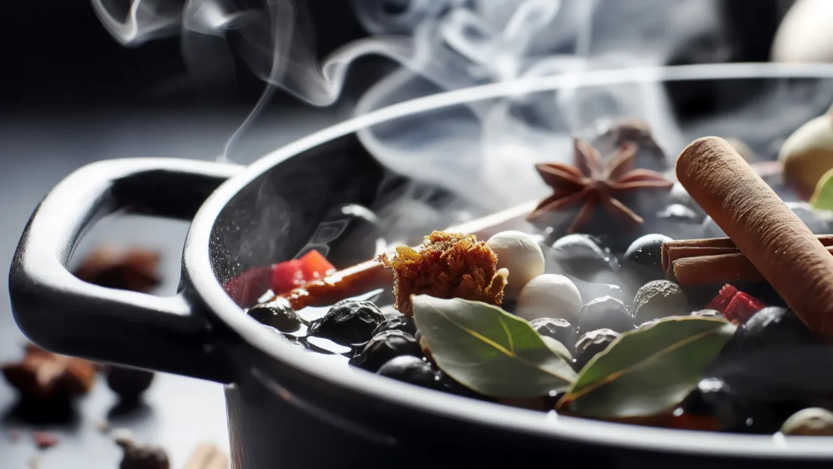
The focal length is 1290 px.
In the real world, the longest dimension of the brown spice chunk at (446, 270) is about 2.4 cm.
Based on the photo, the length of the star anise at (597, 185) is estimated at 3.5 cm.
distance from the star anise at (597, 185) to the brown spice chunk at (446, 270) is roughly 7.7 cm
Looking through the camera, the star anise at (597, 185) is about 30.7 cm away.
